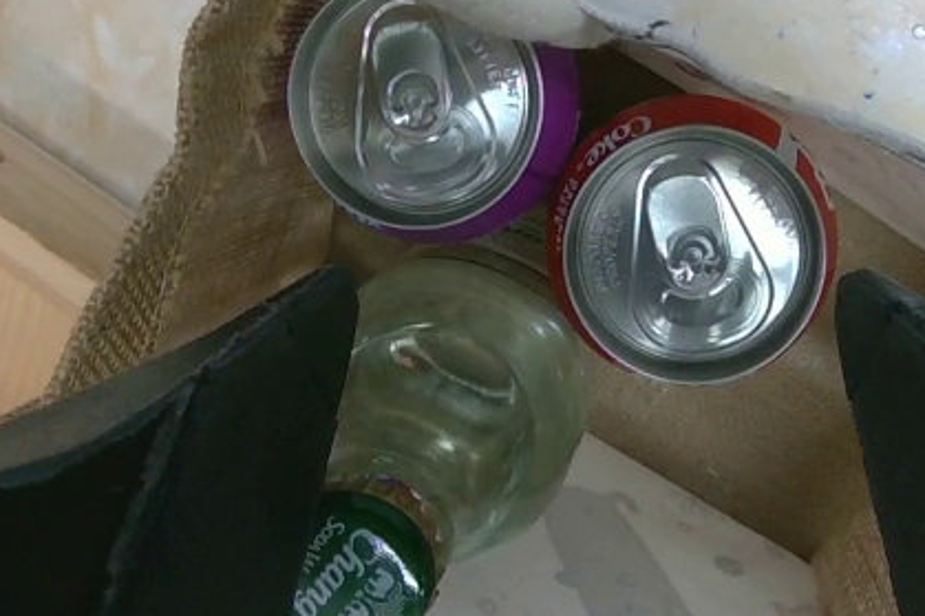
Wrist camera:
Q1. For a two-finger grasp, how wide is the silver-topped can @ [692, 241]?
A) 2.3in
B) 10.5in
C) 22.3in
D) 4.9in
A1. A) 2.3in

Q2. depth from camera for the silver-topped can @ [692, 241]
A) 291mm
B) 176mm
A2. B) 176mm

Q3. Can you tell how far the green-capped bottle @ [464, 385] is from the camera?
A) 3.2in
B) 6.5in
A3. B) 6.5in

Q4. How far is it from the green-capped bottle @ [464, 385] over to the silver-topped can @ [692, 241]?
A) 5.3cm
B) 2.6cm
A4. A) 5.3cm

